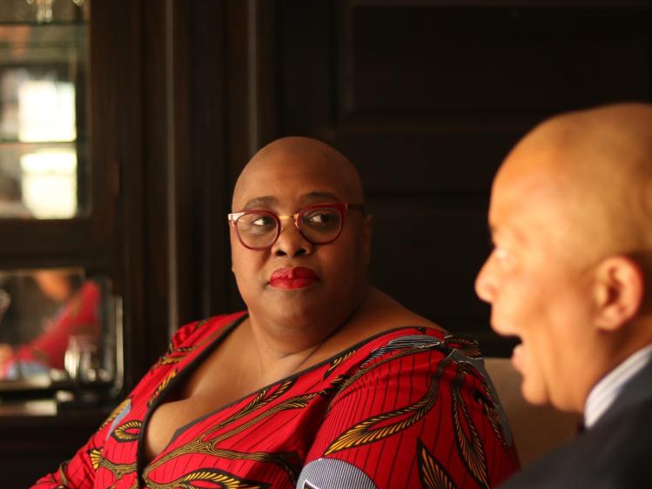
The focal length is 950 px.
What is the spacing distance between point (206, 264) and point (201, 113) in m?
0.37

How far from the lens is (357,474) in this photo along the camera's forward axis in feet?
3.91

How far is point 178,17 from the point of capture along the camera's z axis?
2314 mm

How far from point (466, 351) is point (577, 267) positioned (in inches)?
31.0

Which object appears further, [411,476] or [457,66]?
[457,66]

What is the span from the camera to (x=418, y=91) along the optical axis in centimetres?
235

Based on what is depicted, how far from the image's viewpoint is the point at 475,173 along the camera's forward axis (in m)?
2.36

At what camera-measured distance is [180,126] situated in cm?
232

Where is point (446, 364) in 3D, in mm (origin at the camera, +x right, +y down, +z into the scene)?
(171, 170, 1336)

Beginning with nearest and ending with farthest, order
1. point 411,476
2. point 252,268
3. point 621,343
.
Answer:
point 621,343 < point 411,476 < point 252,268

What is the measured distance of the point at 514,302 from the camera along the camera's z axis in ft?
2.27

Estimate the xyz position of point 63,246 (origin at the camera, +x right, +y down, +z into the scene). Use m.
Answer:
(-0.66, 0.01, 2.40)

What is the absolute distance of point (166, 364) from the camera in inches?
71.2

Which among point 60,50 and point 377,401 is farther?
point 60,50

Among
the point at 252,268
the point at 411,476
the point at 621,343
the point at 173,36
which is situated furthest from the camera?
the point at 173,36

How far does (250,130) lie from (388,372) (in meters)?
1.15

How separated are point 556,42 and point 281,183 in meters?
1.11

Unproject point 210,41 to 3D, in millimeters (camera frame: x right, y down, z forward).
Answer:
(-281, -494, 2313)

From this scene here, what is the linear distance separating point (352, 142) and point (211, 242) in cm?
43

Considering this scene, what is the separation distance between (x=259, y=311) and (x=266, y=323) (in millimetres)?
24

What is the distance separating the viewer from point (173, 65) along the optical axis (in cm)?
231

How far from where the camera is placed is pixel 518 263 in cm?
69

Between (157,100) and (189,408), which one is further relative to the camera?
(157,100)
